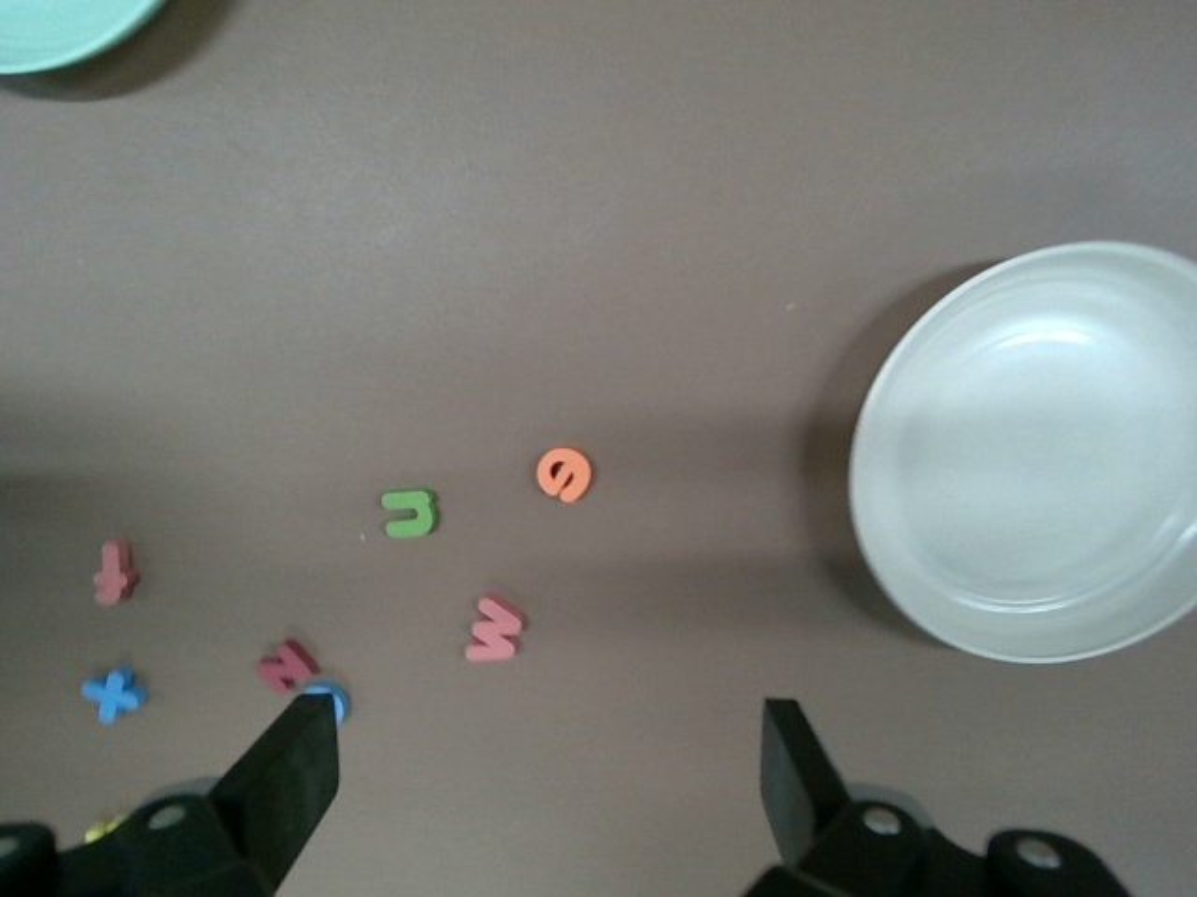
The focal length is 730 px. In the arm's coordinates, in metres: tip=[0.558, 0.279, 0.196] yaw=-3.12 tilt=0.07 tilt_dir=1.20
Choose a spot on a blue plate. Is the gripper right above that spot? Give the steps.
Blue plate: pixel (43, 32)
Spot straight below the gripper: (587, 499)
Offset right in the image ≈ -0.228 m
Offset up in the image ≈ 0.213 m
Image right, in the arm's axes = (cos(yaw), sin(yaw)) = (cos(-3.12), sin(-3.12)) = (-1.000, -0.022)
Image up, in the arm's axes = (-sin(yaw), cos(yaw)) = (0.022, -1.000)
Move = offset right × image right + offset up × image up = -0.228 × (-1.000, -0.022) + 0.213 × (0.022, -1.000) = (0.233, -0.208) m
New position = tip + move = (0.558, 0.279) + (0.233, -0.208) = (0.791, 0.071) m
Length of the move = √(0.233² + (-0.208)²) = 0.312 m
Lined up (within 0.02 m)? 0.312 ≥ 0.02, so no
